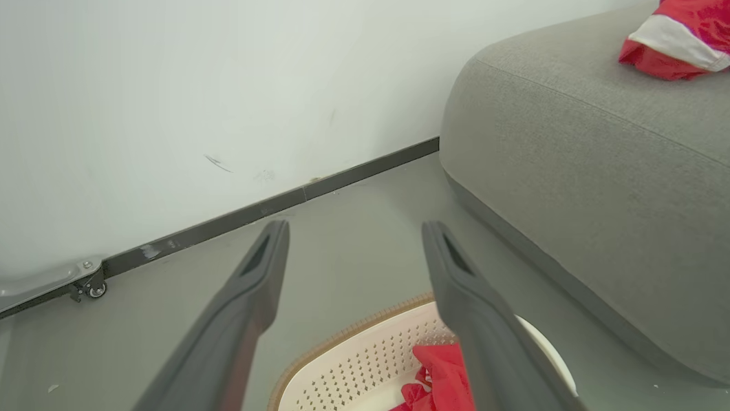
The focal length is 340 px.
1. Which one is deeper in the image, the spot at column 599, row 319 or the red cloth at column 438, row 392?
The spot at column 599, row 319, I'd say.
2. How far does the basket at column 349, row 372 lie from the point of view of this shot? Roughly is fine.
17in from the camera.
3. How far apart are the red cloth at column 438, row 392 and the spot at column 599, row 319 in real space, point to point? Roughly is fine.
That's roughly 12in.
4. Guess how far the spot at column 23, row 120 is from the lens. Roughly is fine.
Estimated at 20in.
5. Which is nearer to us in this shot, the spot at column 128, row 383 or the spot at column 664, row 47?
Closer: the spot at column 664, row 47
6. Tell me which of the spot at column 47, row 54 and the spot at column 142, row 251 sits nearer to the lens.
The spot at column 47, row 54 is in front.
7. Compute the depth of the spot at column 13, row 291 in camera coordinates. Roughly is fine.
Maybe 24in.
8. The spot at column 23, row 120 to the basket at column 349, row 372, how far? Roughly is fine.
Around 25in, point to point.
